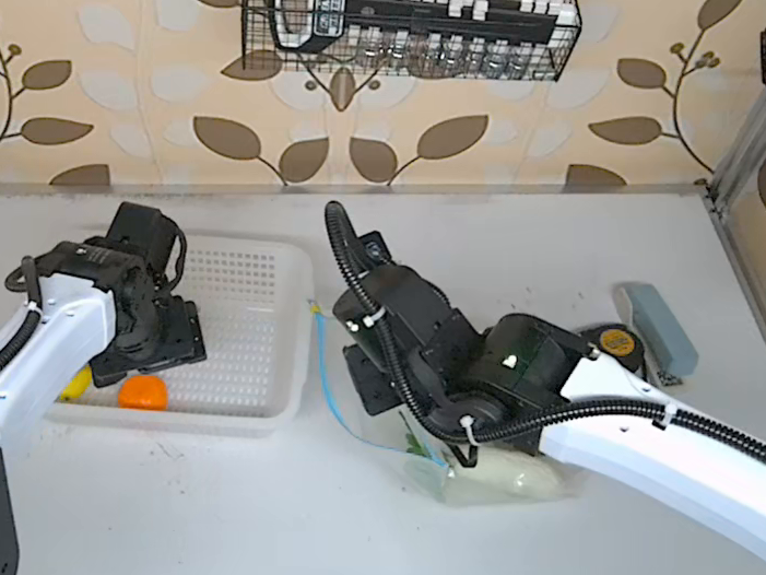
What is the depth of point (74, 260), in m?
0.65
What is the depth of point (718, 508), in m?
0.46
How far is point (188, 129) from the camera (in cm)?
118.2
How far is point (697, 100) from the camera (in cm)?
112.9
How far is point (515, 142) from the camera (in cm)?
120.0
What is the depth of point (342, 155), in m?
1.22
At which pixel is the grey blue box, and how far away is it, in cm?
(668, 339), 98.9 cm
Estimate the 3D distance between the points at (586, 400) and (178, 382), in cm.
61.2
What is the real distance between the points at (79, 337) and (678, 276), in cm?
88.5
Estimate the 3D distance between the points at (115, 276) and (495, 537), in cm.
53.4
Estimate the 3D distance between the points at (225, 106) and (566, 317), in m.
0.56
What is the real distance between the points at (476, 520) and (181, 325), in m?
0.41
